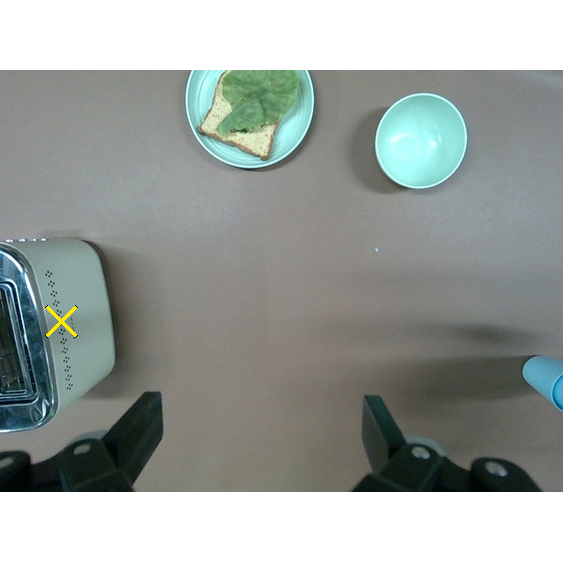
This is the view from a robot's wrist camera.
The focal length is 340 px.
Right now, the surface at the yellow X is 41.8 cm from the gripper tips.
